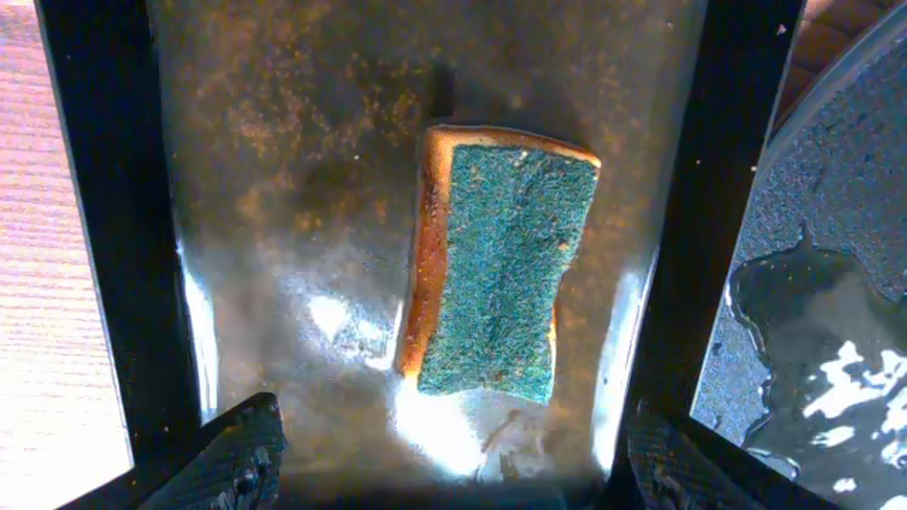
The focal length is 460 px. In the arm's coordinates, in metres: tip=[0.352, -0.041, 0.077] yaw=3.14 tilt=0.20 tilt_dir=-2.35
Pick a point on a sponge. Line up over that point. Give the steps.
Sponge: pixel (495, 262)
Going straight down, the gripper lands at: (427, 301)
Gap right in the picture ≈ 0.021 m
Gap up in the picture ≈ 0.014 m
Picture right, in the arm's axes = (cos(yaw), sin(yaw)) = (cos(3.14), sin(3.14)) = (-1.000, 0.002)
Picture up, in the arm's axes = (-sin(yaw), cos(yaw)) = (-0.002, -1.000)
Move = gap right × picture right + gap up × picture up = 0.021 × (-1.000, 0.002) + 0.014 × (-0.002, -1.000) = (-0.021, -0.014) m
Target = tip + move = (0.352, -0.041) + (-0.021, -0.014) = (0.331, -0.055) m
Distance to move = √((-0.021)² + (-0.014)²) = 0.025 m
Lined up before the move (within 0.02 m)? 0.025 ≥ 0.02, so no
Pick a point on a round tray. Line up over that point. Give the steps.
Round tray: pixel (836, 284)
Going straight down, the gripper lands at: (427, 301)
Gap right in the picture ≈ 0.179 m
Gap up in the picture ≈ -0.011 m (measured in the arm's xy plane; from this camera angle, the point appears above the landing spot)
Picture right, in the arm's axes = (cos(yaw), sin(yaw)) = (cos(3.14), sin(3.14)) = (-1.000, 0.002)
Picture up, in the arm's axes = (-sin(yaw), cos(yaw)) = (-0.002, -1.000)
Move = gap right × picture right + gap up × picture up = 0.179 × (-1.000, 0.002) + (-0.011) × (-0.002, -1.000) = (-0.179, 0.011) m
Target = tip + move = (0.352, -0.041) + (-0.179, 0.011) = (0.173, -0.030) m
Distance to move = √((-0.179)² + 0.011²) = 0.179 m
Lined up before the move (within 0.02 m)? 0.179 ≥ 0.02, so no
